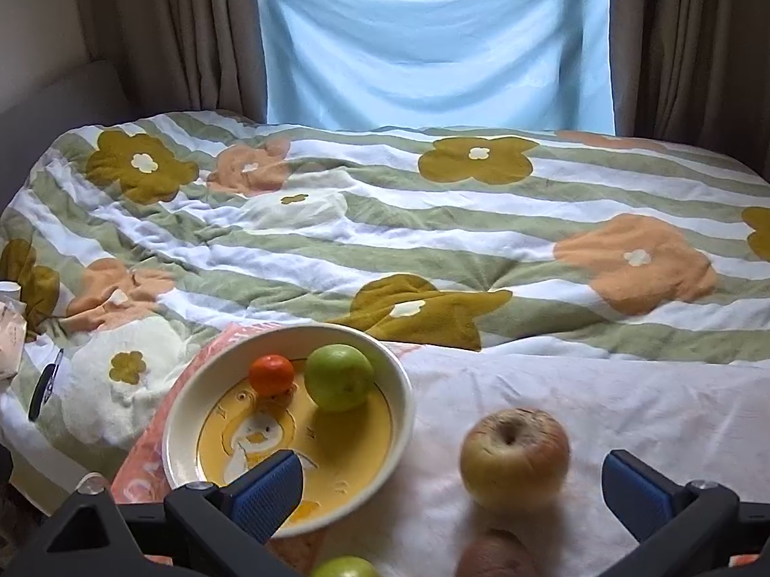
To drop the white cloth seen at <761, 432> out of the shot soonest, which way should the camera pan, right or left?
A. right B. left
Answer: B
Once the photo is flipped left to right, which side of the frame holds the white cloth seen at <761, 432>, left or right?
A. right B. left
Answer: B
